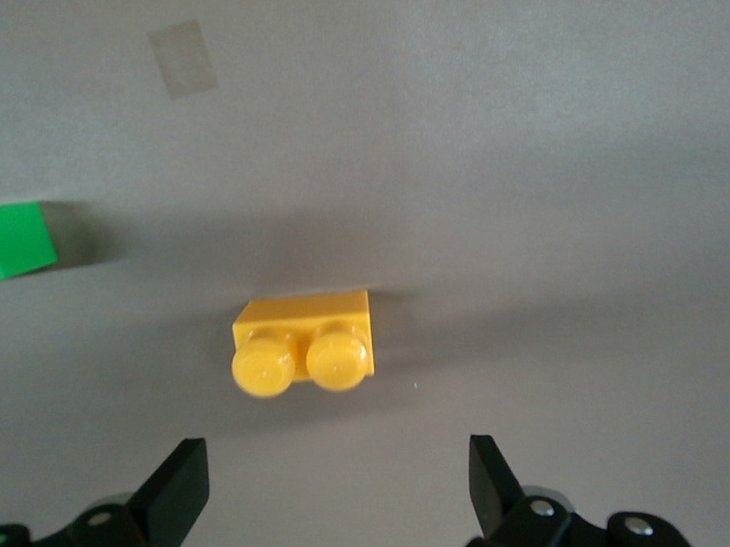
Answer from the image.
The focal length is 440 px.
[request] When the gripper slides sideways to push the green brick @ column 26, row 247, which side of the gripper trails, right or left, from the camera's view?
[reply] Right
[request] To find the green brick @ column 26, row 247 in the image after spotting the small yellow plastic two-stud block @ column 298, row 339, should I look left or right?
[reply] Left
